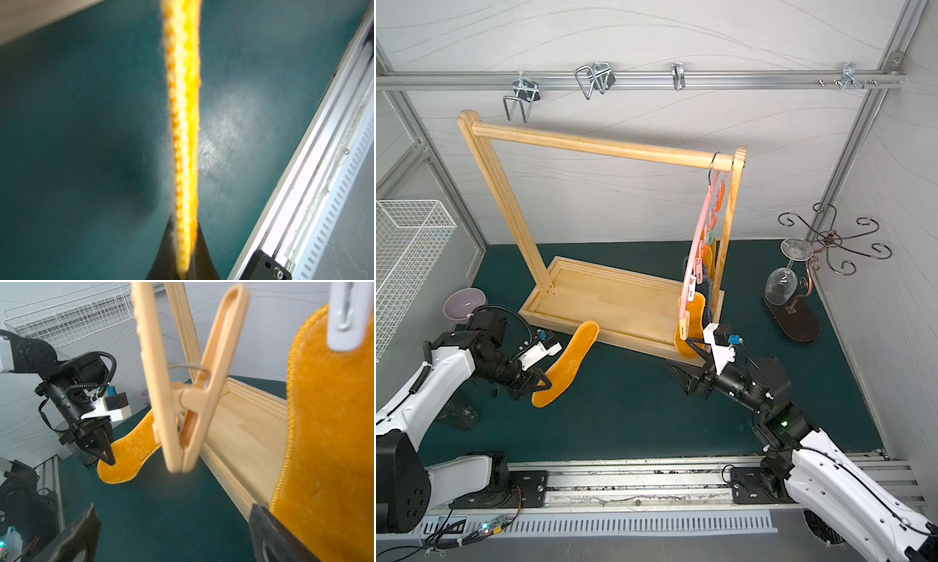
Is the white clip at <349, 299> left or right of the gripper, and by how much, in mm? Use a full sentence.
Laterally, the white clip at <349, 299> lies away from the gripper tips by 74 mm right.
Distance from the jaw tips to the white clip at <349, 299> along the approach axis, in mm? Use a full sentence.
The approach-axis offset between the TCP and the white clip at <349, 299> is 27 mm.
